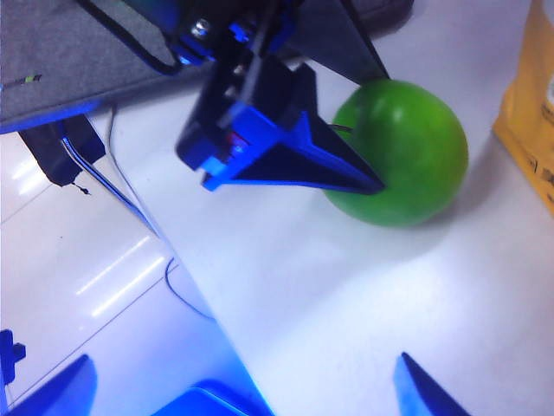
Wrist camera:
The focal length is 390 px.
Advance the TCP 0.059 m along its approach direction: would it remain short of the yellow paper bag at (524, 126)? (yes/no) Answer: yes
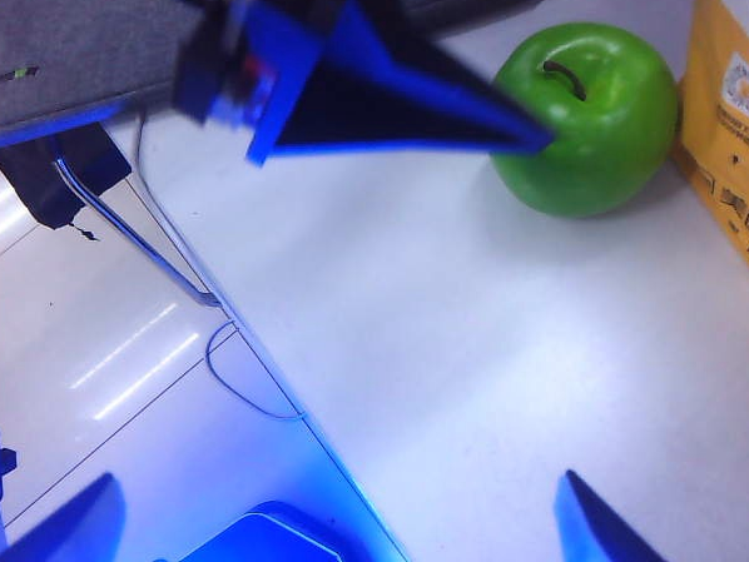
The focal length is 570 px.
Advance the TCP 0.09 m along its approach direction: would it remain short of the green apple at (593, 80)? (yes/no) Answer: yes
